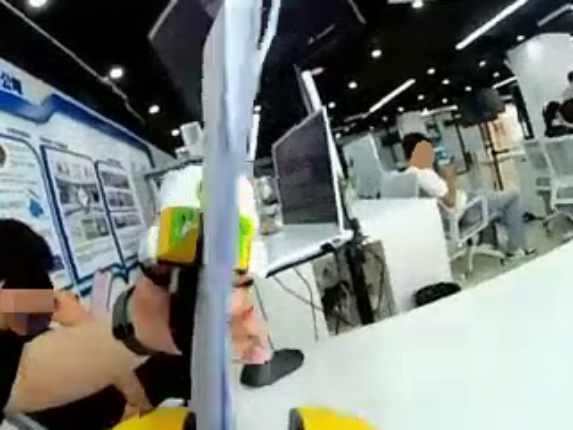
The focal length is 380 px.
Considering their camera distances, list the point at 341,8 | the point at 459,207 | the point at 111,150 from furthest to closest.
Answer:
the point at 111,150, the point at 459,207, the point at 341,8

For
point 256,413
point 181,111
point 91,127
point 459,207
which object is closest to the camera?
point 256,413

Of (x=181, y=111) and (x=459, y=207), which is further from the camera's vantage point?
(x=181, y=111)

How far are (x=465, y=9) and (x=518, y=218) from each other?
8.384 ft

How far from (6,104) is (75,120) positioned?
1.169m

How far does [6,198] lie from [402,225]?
7.326 ft

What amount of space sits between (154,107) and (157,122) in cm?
33.4

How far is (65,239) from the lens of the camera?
2.331 metres

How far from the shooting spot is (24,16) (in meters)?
2.018

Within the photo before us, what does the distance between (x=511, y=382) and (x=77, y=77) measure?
3.983 meters

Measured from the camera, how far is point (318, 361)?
516 mm

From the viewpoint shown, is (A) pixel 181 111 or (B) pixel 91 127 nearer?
(B) pixel 91 127

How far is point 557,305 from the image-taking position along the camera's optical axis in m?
0.430

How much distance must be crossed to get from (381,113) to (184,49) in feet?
15.448

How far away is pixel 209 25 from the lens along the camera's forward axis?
0.805 meters

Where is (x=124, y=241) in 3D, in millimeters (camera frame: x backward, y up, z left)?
(-3504, -256, 1614)

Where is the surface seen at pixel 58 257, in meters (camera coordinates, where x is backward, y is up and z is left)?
(-2.160, -0.269, 1.509)

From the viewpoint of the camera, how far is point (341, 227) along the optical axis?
2.252 feet

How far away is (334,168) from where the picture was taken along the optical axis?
68.9cm

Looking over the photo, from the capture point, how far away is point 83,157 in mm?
3021

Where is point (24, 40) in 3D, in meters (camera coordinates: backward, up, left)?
(-2.175, 1.429, 1.974)

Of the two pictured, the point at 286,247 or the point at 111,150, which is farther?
the point at 111,150

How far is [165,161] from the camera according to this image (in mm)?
5490
